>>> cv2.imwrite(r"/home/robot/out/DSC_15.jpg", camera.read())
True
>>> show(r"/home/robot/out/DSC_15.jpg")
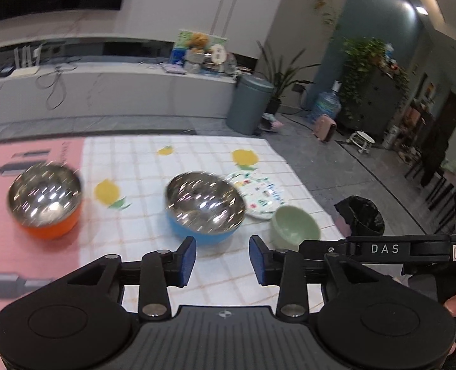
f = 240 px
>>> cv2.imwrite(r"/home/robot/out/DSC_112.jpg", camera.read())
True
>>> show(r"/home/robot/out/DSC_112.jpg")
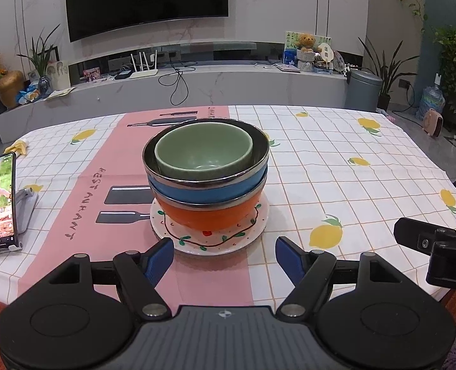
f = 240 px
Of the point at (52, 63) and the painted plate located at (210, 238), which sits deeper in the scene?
Looks like the point at (52, 63).
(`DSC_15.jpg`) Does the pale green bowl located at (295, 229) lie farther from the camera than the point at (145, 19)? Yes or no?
No
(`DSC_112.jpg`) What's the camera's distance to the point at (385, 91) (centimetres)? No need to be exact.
It's 153 cm away.
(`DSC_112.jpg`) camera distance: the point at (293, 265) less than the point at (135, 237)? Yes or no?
Yes
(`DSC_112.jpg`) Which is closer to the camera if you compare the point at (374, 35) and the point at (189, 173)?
Should be the point at (189, 173).
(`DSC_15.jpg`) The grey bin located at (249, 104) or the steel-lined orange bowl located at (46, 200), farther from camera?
I'd go with the grey bin.
